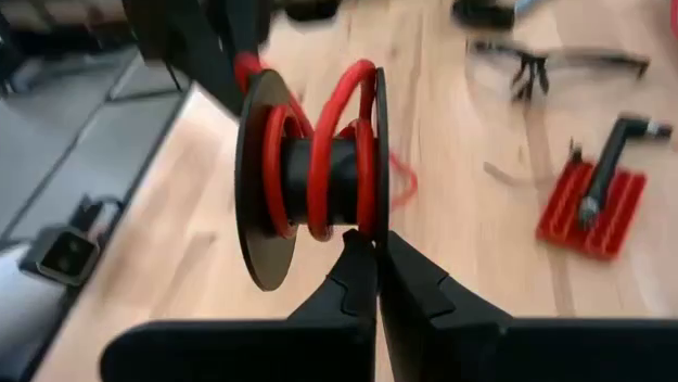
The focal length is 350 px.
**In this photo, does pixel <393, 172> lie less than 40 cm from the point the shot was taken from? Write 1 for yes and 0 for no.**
1

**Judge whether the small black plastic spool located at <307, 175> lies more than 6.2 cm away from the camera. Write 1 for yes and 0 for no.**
1

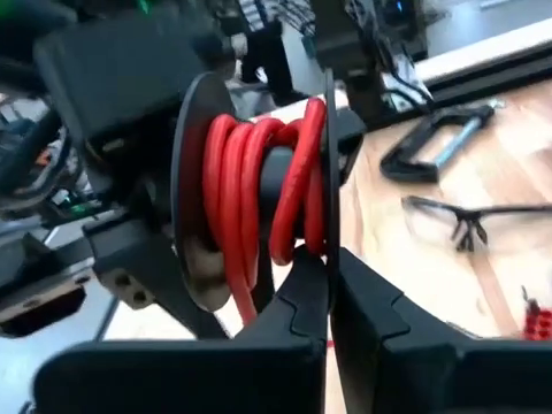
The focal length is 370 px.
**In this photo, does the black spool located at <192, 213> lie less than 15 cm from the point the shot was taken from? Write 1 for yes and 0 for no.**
1

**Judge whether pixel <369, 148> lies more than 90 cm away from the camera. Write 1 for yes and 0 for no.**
0

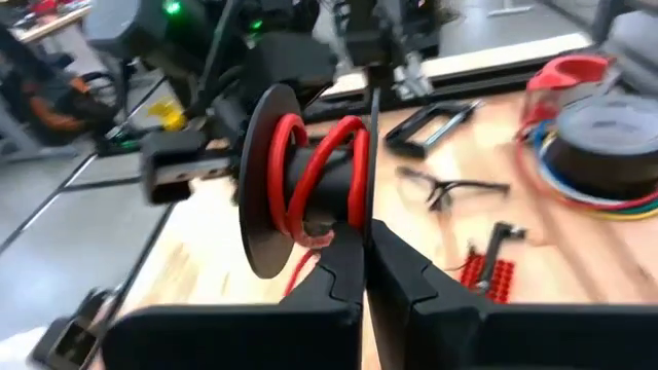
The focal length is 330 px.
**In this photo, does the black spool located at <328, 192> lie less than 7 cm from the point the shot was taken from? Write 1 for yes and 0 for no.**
0

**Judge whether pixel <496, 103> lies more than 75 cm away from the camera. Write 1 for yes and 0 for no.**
0

